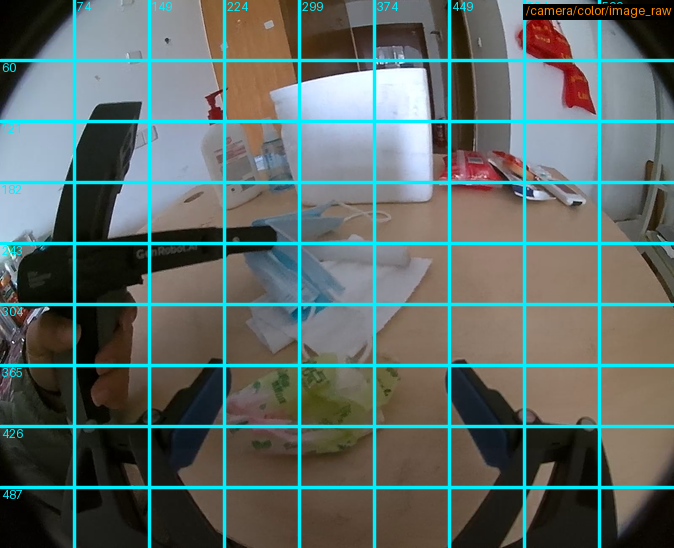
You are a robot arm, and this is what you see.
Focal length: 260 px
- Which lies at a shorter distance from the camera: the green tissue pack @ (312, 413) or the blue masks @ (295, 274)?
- Pretty sure it's the green tissue pack.
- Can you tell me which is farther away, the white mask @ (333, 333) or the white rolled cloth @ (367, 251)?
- I think the white rolled cloth.
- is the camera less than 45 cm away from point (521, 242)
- Yes
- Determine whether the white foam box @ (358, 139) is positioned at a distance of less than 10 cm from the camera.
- No
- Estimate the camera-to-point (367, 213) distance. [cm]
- It's 28.4 cm away.
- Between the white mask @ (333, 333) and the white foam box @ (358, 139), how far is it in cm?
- It comes to 20.9 cm.
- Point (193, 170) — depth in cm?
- About 127.7 cm.
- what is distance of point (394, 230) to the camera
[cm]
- I'd say 24.8 cm.
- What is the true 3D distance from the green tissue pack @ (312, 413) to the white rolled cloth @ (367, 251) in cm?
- Close to 13.9 cm.
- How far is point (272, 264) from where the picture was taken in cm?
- Roughly 18.3 cm from the viewpoint.
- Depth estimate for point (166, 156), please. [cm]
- About 106.0 cm from the camera.
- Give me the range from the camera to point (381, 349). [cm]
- Approximately 15.3 cm.
